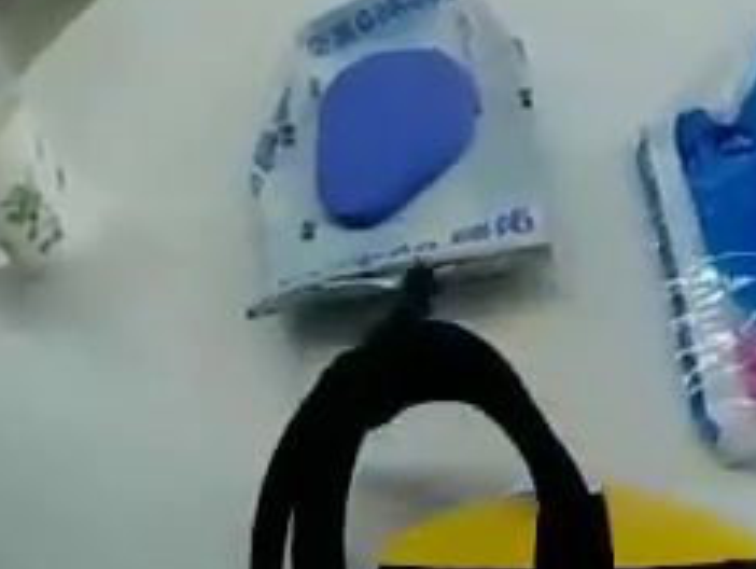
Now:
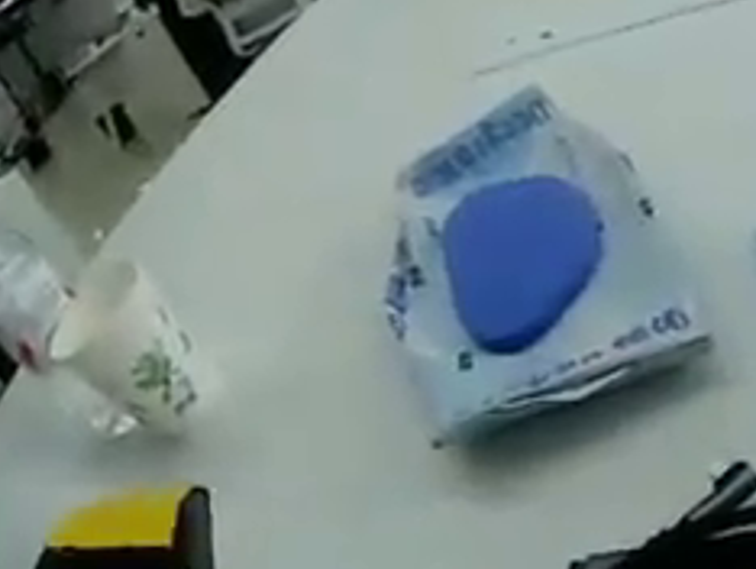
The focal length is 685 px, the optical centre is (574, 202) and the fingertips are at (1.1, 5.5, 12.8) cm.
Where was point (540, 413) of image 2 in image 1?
[366, 297]
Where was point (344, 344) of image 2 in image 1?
[211, 198]
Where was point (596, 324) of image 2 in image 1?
[443, 213]
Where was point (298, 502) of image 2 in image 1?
[130, 355]
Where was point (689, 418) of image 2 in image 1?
[512, 329]
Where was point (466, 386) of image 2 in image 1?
[301, 257]
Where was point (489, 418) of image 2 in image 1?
[312, 294]
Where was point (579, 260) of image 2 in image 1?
[448, 143]
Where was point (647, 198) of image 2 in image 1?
[528, 90]
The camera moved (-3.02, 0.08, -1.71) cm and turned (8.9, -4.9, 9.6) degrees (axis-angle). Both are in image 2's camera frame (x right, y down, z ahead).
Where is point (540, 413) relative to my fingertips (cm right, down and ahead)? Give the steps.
Match in image 1: (366, 297)
Lens distortion: small
With the camera's turn undone = (366, 297) rotated by (-8.9, 4.9, -9.6) degrees = (450, 435)
Shift in x = 450 - 540 = -90 px
Pixels from centre = 450 - 574 = -124 px
Depth = (focal length * move right - pixels from centre * move ahead) / shift = (685 * (-3.02) - (-124) * (-1.71)) / (-90) = (-2068.7 - 212.04) / (-90) = -2280.74 / (-90) = 25.3 cm
Right of the camera ≈ -1.3 cm
Down from the camera ≈ 8.0 cm
Offset = (right, down, depth) - fingertips = (-1.3, 8.0, 25.3) - (1.1, 5.5, 12.8) = (-2.4, 2.5, 12.5) cm
Between the fingers? no
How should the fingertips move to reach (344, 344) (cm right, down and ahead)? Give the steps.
Match in image 1: (211, 198)
Lens distortion: too large to triangulate
Depth ≈ 32.5 cm
Right of the camera ≈ -11.6 cm
Down from the camera ≈ 7.1 cm
Offset = (right, down, depth) - fingertips = (-11.6, 7.1, 32.5) - (1.1, 5.5, 12.8) = (-12.7, 1.6, 19.7) cm
Between the fingers? no
